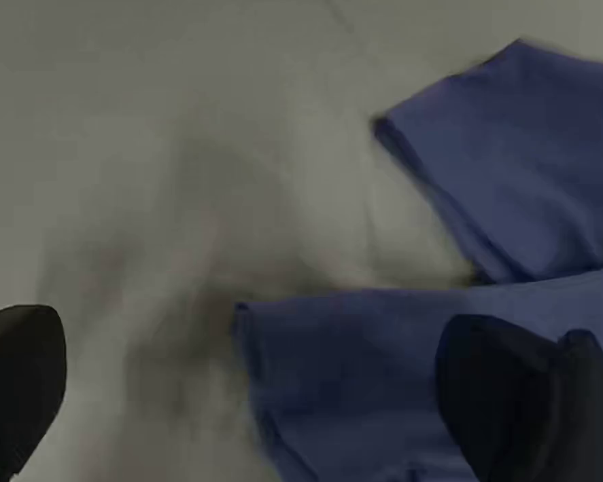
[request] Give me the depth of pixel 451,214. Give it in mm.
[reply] around 147 mm
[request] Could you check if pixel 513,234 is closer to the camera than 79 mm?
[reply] no
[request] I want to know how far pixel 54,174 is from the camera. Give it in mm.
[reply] around 135 mm
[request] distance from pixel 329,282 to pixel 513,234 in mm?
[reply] around 77 mm
